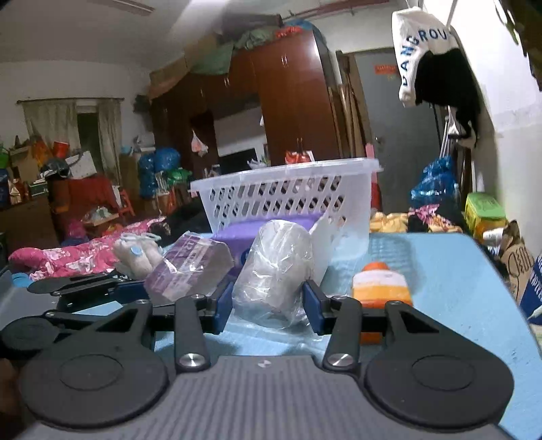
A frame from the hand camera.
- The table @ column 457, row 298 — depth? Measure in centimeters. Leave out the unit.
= 18.7
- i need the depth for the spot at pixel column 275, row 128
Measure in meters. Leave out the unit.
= 2.594
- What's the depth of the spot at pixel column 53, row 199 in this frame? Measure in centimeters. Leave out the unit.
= 216.4
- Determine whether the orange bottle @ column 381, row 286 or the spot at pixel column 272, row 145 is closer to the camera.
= orange bottle @ column 381, row 286
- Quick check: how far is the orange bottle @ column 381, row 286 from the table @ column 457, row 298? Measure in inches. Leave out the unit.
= 4.0
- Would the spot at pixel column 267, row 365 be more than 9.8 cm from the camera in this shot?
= No.
